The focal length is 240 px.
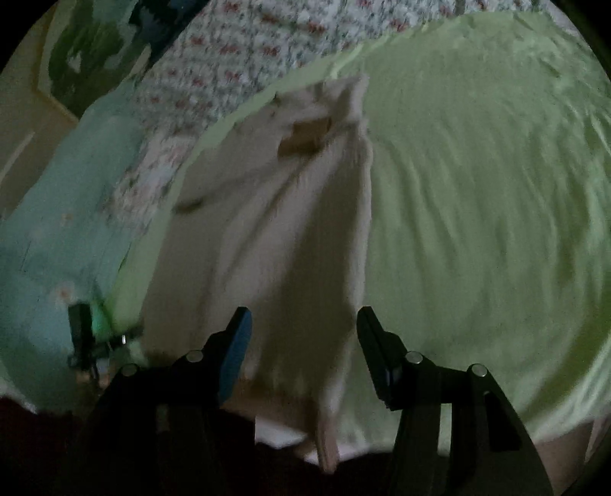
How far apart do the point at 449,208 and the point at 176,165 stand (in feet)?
2.50

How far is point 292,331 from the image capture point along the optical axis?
16.8 cm

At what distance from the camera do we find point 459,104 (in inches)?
6.93

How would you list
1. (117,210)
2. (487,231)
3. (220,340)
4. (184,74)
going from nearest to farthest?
1. (220,340)
2. (487,231)
3. (184,74)
4. (117,210)

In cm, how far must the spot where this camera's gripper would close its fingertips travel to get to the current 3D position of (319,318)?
3.2

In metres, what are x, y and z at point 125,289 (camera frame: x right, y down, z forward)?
(-0.492, 0.096, 0.504)

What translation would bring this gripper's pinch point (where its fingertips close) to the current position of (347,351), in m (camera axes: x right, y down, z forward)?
(0.026, 0.024, 0.006)

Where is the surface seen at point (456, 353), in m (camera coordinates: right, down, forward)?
(0.086, 0.056, 0.102)

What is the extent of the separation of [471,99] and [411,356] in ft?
0.90

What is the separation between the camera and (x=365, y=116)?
26.3cm

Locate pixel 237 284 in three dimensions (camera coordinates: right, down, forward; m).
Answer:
(-0.064, 0.030, 0.221)

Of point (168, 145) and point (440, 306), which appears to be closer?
point (440, 306)

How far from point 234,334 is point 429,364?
0.266 feet

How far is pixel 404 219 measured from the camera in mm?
158

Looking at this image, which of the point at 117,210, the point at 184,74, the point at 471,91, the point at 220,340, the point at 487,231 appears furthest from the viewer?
the point at 117,210

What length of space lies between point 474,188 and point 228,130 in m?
0.58

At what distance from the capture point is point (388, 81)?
0.28 m

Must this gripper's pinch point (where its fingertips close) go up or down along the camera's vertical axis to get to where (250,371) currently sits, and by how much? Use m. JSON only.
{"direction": "down", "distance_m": 0.060}

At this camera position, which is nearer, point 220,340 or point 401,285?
point 220,340

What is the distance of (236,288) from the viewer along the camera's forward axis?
0.22m

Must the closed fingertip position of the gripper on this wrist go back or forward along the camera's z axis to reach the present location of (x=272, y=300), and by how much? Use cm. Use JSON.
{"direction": "forward", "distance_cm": 6.5}

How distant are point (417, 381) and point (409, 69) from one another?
1.353 ft

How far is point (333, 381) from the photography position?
0.13m

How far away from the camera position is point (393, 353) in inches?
3.21

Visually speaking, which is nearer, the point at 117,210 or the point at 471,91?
the point at 471,91

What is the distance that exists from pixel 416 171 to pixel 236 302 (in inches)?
7.89

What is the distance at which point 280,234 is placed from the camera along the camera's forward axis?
22.5 cm
